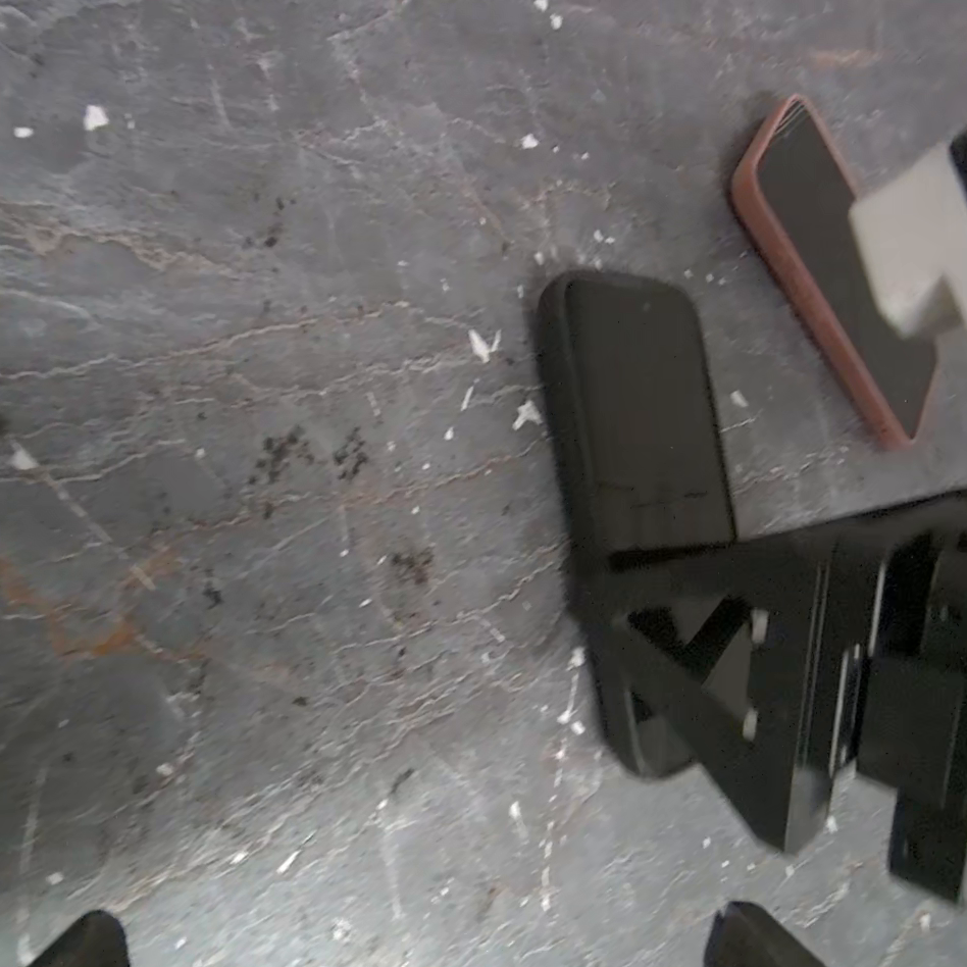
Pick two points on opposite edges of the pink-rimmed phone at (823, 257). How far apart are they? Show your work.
Physical span ≈ 15.1 cm
Edge pixels: (757, 128), (914, 435)
Span in the image = √((914 − 757)² + (435 − 128)²) = 345 px
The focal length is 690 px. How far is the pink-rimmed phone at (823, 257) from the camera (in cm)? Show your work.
Depth = focal length × physical span / span in the image = 690 × 15.1 / 345 = 30.2 cm
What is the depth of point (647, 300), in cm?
23.3
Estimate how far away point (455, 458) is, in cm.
19.9
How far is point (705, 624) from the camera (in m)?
0.193
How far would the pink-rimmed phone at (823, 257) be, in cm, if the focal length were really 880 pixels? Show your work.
Depth = focal length × physical span / span in the image = 880 × 15.1 / 345 = 38.5 cm
